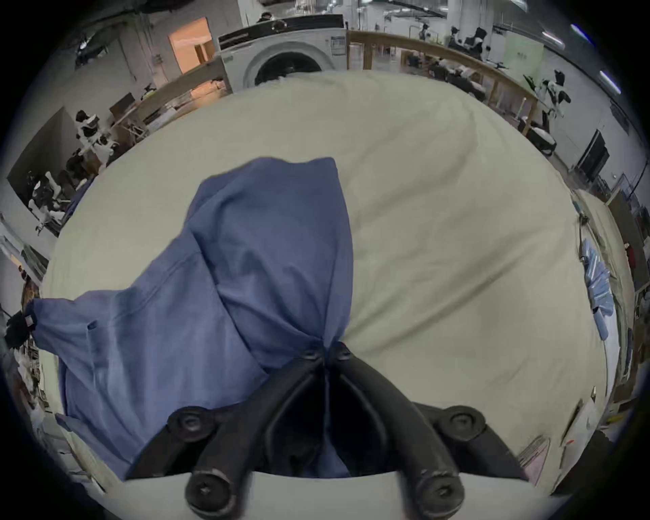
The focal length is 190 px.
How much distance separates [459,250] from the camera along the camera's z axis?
0.399ft

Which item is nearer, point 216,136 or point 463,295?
point 463,295

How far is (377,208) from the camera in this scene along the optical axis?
0.14 m

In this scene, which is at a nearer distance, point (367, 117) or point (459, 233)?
point (459, 233)

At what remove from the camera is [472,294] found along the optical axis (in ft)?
0.37

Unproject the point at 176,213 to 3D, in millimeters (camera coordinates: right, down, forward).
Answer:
(-166, -52, 170)

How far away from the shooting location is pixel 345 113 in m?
0.22

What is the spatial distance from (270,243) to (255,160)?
11.1 cm

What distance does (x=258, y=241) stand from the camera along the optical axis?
5.13 inches

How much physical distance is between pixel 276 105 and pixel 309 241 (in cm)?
30.8

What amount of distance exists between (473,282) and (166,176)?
403 mm

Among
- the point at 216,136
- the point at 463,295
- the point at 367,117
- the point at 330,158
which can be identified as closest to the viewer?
the point at 463,295

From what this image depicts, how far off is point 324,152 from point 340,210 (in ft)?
0.29

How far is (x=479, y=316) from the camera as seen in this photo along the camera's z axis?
106mm

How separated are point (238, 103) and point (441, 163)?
1.478 ft

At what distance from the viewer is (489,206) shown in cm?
13.6

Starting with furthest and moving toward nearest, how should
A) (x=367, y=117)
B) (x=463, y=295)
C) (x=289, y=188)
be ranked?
(x=367, y=117) → (x=289, y=188) → (x=463, y=295)

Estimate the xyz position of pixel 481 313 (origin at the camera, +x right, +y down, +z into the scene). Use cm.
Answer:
(11.4, 3.9, 10.7)

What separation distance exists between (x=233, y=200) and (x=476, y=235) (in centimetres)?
20.4

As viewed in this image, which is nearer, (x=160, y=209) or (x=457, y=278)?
(x=457, y=278)

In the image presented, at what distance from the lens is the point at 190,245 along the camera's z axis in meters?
0.14

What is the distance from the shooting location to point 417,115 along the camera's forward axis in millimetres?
213

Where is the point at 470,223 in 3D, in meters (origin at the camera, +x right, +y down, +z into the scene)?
(0.122, -0.031, 0.130)
